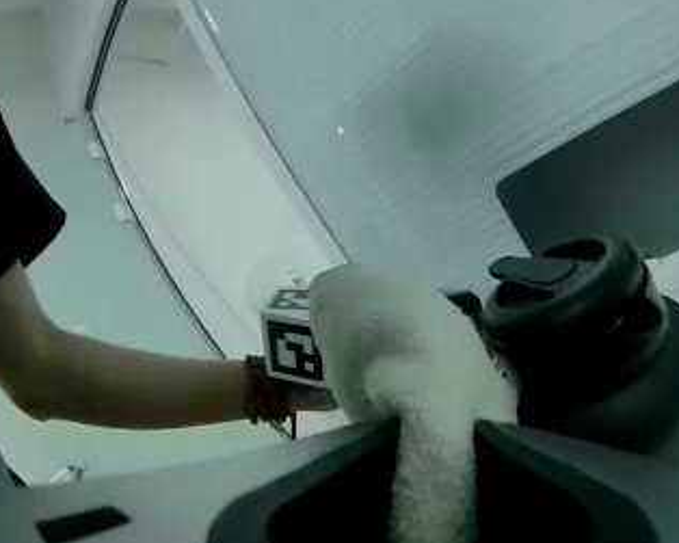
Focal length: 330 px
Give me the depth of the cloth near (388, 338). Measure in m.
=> 0.109 m
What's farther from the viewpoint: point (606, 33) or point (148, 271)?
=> Point (148, 271)
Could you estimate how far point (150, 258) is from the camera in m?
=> 1.436 m
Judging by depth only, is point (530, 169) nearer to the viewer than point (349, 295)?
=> No
